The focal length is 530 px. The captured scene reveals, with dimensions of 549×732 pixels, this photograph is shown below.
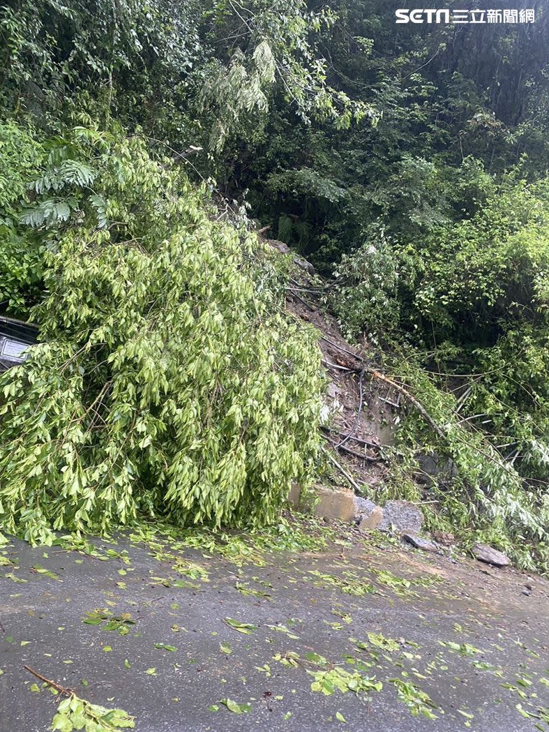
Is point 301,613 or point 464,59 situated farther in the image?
point 464,59

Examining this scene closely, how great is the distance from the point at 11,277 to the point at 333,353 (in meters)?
5.07

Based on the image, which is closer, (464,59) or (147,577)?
(147,577)

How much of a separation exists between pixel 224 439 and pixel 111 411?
35.8 inches

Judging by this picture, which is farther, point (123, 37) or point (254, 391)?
point (123, 37)

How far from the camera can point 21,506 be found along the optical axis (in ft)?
12.0

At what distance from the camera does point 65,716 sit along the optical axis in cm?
201

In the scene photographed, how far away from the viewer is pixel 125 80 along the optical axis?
7.70 meters

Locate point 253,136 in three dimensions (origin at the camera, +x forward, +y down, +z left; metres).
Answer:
(9.83, -4.23, 0.39)

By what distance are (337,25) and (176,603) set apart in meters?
11.6

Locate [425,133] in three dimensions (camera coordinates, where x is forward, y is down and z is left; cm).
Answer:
(1082, -472, -307)

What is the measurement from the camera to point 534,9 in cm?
1040

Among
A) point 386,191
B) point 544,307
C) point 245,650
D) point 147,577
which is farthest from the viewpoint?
point 386,191

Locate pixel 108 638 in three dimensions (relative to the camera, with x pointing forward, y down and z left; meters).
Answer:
(2.62, 1.34, 0.82)

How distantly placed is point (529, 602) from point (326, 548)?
211cm

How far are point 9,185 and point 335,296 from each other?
5.48 m

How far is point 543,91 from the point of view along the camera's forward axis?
10.7 m

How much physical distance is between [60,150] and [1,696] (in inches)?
178

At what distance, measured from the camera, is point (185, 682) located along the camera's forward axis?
7.86ft

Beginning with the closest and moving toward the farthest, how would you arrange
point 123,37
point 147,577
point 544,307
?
point 147,577, point 123,37, point 544,307

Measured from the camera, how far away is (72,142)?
5.01 metres

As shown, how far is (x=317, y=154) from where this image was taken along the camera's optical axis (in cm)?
1068

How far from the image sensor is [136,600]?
122 inches
